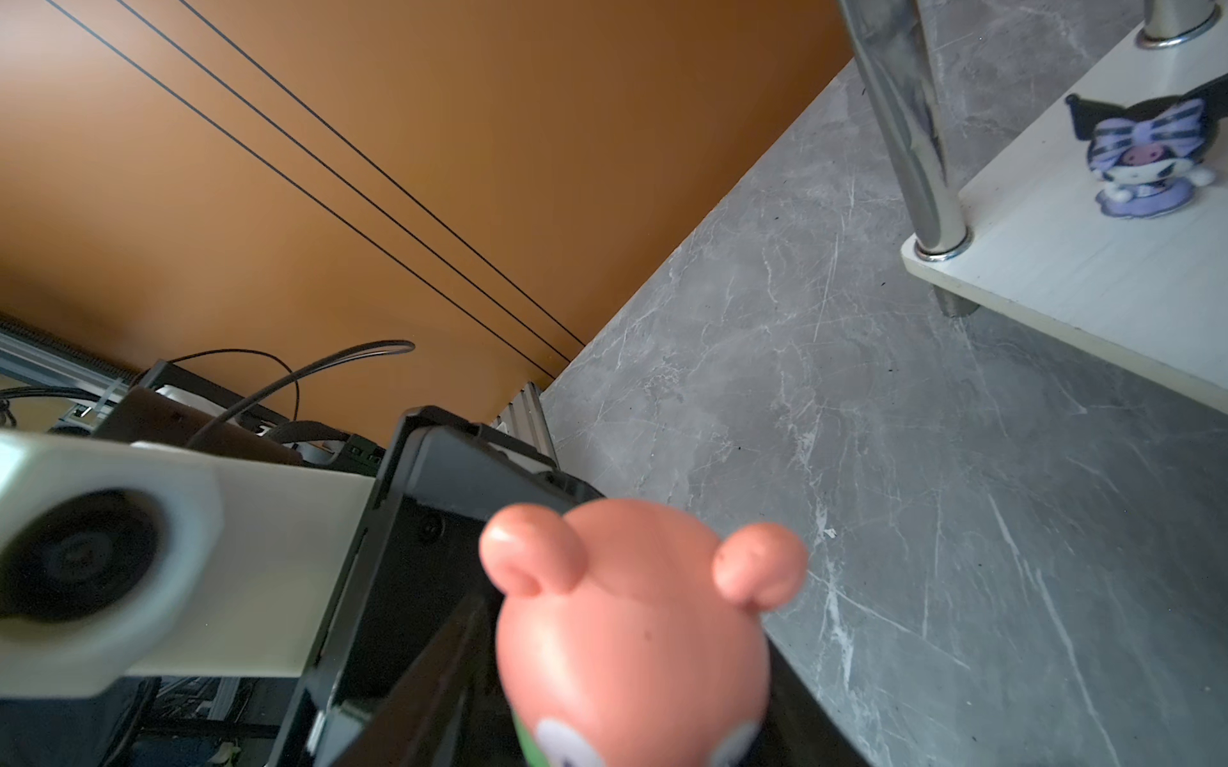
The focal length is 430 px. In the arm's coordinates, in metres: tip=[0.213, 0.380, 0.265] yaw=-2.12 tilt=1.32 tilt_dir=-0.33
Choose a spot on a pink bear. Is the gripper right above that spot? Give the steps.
Pink bear: pixel (632, 638)
Spot straight below the gripper: (894, 732)
Offset right in the picture ~ 0.029 m (measured parallel to the ground, though from here the point appears left of the landing spot)
Offset up in the picture ~ -0.014 m (measured parallel to the ground, though from here the point appears above the landing spot)
Picture right, in the arm's axes = (cos(yaw), sin(yaw)) = (cos(-2.12), sin(-2.12)) = (-0.522, -0.853)
Picture up, in the arm's axes = (-sin(yaw), cos(yaw)) = (0.853, -0.522)
Move = offset right * picture right + offset up * picture up = 0.029 * (-0.522, -0.853) + (-0.014) * (0.853, -0.522) = (-0.027, -0.017) m
Target = tip + move = (0.213, 0.380) + (-0.027, -0.017) = (0.186, 0.363) m
Distance to move = sqrt((-0.027)**2 + (-0.017)**2) = 0.032 m
Lined up (within 0.02 m)? 0.032 >= 0.02, so no
